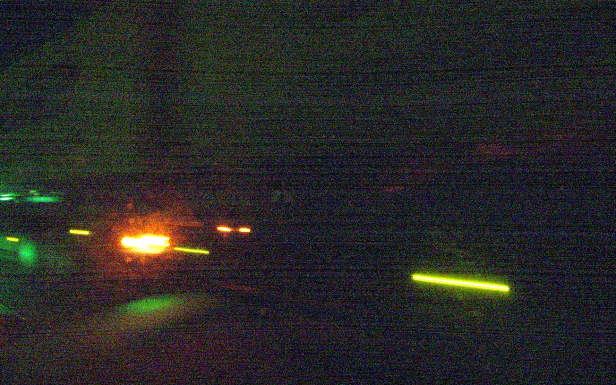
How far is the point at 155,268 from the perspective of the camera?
4.45 m

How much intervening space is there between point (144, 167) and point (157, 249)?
1.33 metres

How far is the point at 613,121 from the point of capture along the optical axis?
1.53 m

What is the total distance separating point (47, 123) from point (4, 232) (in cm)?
300

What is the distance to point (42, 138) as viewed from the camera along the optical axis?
539 centimetres

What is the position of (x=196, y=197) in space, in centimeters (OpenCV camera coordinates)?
(-118, -1, 333)

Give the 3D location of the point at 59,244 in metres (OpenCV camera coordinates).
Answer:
(-4.09, 0.73, 5.17)

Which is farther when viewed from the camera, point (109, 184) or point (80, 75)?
point (80, 75)

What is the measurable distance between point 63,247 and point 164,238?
94.1 inches

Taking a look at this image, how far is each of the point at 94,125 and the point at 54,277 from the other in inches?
106

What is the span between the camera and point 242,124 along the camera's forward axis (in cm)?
297

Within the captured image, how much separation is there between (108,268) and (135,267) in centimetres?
44

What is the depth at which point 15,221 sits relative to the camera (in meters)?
7.16

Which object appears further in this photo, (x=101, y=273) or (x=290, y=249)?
(x=101, y=273)

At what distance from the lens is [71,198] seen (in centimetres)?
479

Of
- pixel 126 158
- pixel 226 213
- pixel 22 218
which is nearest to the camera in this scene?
pixel 226 213

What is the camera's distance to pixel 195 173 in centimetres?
338

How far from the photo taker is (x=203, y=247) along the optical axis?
4.15 meters

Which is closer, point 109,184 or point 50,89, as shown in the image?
point 109,184

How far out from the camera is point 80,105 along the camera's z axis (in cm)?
461

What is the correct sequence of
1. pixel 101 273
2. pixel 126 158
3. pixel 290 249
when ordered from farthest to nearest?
pixel 101 273, pixel 126 158, pixel 290 249

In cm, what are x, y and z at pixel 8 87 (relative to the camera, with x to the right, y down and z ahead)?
(-596, -212, 627)

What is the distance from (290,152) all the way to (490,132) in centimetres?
142
